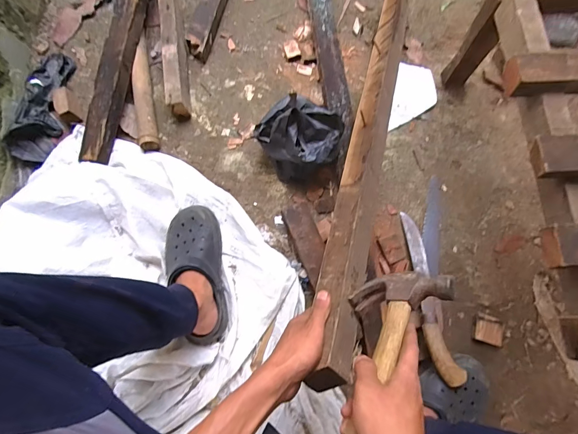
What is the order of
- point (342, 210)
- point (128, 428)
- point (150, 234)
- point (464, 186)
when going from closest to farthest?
point (128, 428), point (342, 210), point (150, 234), point (464, 186)

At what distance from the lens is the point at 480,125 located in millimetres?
870

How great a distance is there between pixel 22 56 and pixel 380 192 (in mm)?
993

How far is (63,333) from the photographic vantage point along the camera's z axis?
0.347 metres

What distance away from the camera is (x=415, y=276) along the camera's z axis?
1.493 feet

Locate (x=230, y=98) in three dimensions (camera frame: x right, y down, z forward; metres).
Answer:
(-0.151, -0.308, 0.914)

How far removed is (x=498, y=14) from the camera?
0.676 metres

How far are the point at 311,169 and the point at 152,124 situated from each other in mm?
400

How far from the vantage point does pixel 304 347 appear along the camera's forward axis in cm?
40.7

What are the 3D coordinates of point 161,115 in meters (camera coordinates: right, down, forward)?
(-0.322, -0.257, 0.891)

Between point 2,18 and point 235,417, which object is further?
point 2,18

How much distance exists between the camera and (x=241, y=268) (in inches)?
30.13

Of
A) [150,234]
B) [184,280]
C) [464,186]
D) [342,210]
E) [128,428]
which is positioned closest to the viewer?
[128,428]

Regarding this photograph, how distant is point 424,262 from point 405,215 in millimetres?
114

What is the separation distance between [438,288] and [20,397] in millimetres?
426

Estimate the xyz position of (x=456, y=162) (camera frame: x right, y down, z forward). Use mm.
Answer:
(401, -131, 851)

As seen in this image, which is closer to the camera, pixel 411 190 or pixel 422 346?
pixel 422 346

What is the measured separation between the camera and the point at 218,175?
0.852 metres

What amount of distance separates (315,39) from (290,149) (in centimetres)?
36.1

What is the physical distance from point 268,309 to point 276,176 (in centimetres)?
31.2

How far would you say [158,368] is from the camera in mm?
664

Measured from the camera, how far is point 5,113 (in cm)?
84.7
